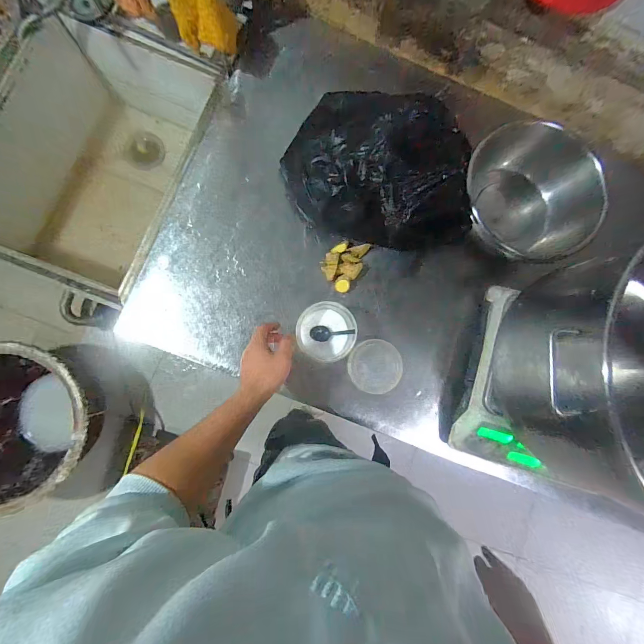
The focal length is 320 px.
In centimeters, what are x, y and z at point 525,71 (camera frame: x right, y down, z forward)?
(42.6, -52.4, 67.2)

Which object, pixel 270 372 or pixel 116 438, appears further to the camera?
pixel 116 438

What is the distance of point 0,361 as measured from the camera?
1.173 metres

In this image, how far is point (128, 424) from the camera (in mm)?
1339

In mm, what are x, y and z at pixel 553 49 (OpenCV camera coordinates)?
(450, -529, 622)

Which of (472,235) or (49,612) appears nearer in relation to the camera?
(49,612)

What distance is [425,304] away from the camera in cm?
68.2

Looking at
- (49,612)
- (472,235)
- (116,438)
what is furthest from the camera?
(116,438)

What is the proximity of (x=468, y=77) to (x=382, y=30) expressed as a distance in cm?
21.8

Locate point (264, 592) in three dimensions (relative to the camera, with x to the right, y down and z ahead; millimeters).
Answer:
(-32, 148, 176)

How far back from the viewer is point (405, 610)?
0.208 meters

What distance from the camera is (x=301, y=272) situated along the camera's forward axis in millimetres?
671

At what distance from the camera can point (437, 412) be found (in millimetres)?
664

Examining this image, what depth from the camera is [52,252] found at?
0.851 meters

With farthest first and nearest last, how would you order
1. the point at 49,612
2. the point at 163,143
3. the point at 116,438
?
the point at 116,438
the point at 163,143
the point at 49,612

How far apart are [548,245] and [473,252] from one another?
18.6cm

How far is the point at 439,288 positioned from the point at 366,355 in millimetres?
208

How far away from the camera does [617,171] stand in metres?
0.792

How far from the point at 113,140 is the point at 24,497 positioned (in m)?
1.168

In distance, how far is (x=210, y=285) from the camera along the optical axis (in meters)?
0.650

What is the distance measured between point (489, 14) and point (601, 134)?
0.361 meters

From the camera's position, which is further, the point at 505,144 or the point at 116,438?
the point at 116,438

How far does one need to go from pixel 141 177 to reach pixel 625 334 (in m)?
1.218
